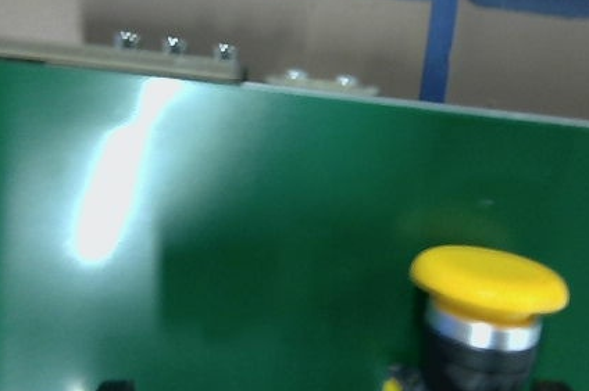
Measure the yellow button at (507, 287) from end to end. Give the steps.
Actual size ≈ 4.3 cm
Endpoints: (412, 271), (566, 298)
Size in pixels = √((566 − 412)² + (298 − 271)²) = 156 px
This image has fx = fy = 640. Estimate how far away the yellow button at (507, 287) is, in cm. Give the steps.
Depth = focal length × actual size ÷ size in pixels = 640 × 4.3 ÷ 156 = 17.6 cm
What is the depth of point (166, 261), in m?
0.189
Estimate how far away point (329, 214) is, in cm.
18.8
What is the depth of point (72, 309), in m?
0.191
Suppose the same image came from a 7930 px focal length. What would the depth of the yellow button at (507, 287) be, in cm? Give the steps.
Depth = focal length × actual size ÷ size in pixels = 7930 × 4.3 ÷ 156 = 218.6 cm
